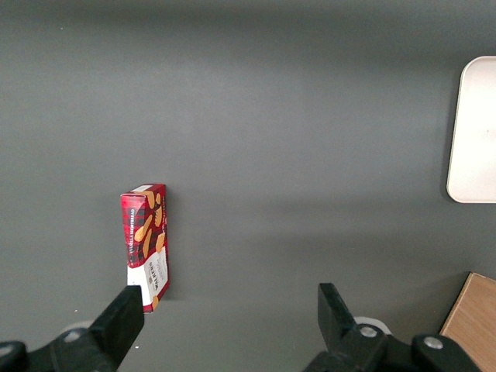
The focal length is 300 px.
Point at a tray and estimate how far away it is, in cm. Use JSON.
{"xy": [473, 131], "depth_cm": 53.3}
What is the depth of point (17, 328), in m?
0.589
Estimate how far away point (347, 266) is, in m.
0.574
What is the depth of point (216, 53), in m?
0.508
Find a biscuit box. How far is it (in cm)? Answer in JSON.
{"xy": [146, 245], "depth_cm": 47.4}
